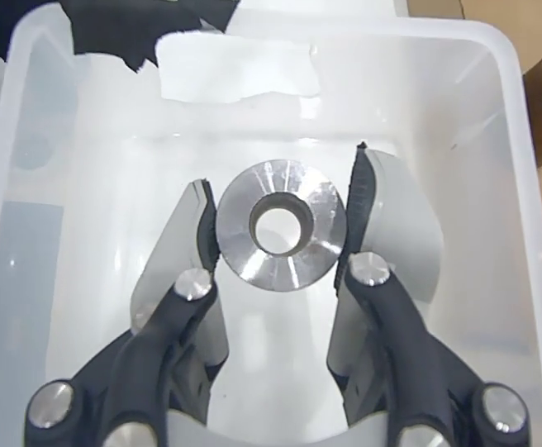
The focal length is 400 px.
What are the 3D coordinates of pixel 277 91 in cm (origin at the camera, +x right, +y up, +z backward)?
(0.2, 6.6, -19.1)

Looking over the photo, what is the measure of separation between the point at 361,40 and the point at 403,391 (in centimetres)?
13.3

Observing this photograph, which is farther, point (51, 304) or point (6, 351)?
point (51, 304)

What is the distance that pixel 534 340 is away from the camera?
0.128 m

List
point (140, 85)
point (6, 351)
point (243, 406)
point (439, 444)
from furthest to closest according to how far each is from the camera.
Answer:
point (243, 406), point (140, 85), point (6, 351), point (439, 444)

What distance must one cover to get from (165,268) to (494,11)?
0.290 meters

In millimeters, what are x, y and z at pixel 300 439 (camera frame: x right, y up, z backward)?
(14, -110, -211)

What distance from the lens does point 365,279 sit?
8.8 cm

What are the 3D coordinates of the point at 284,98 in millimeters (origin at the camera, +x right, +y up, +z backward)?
(6, 64, -199)

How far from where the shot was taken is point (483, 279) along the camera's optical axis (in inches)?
6.27

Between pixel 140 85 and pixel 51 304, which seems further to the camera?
pixel 51 304

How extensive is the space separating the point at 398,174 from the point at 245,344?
0.144m

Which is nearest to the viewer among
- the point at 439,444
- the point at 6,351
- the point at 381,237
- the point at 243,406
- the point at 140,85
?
the point at 439,444

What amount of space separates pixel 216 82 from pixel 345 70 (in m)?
0.062

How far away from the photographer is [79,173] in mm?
232

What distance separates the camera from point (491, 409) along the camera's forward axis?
0.069m

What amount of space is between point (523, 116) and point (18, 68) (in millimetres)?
190

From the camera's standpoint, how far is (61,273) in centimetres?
22.3

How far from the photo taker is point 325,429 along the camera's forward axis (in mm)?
211

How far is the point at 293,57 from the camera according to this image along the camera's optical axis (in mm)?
164

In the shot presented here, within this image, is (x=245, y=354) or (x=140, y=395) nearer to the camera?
(x=140, y=395)

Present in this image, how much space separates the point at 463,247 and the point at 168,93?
0.160 metres

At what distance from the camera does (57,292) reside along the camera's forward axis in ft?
0.725
